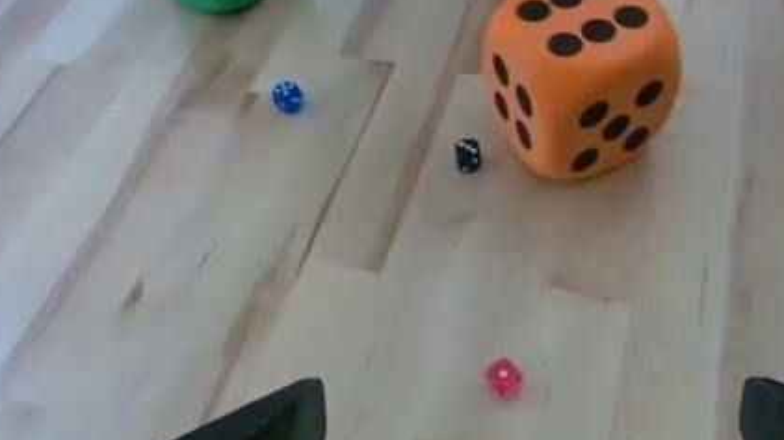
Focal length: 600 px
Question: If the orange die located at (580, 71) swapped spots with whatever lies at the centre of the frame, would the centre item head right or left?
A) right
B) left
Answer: A

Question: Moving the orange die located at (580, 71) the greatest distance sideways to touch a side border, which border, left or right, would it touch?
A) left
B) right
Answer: A

